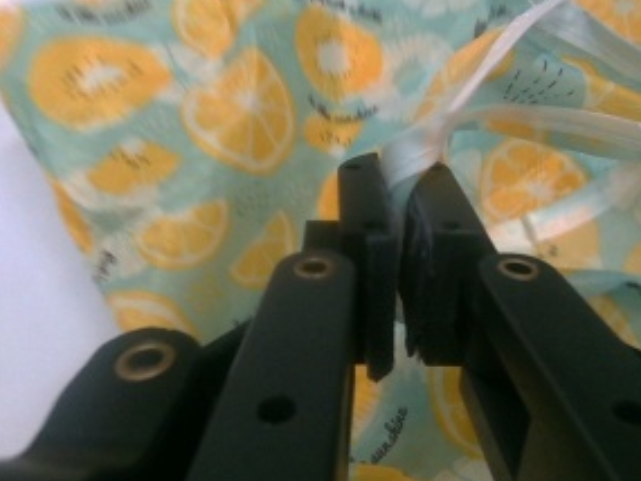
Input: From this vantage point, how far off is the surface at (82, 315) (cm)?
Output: roughly 18.3 centimeters
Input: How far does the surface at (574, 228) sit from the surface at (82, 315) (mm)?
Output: roughly 181 millimeters
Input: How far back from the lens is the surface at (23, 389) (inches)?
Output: roughly 6.8 inches
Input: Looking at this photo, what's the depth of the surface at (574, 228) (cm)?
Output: roughly 16.9 centimeters
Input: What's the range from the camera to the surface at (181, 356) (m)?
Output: roughly 0.066 meters
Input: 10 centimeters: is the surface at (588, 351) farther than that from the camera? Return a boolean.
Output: false
